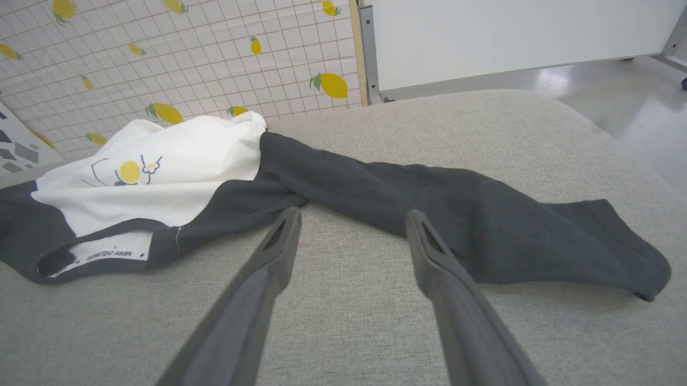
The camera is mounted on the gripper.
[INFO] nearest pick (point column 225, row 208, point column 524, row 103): point column 225, row 208
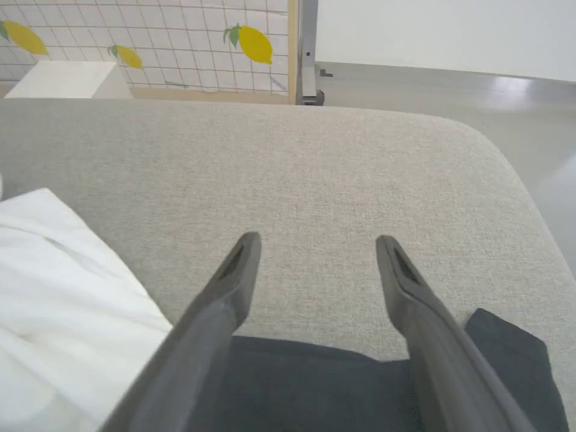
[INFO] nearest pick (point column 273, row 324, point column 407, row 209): point column 273, row 324
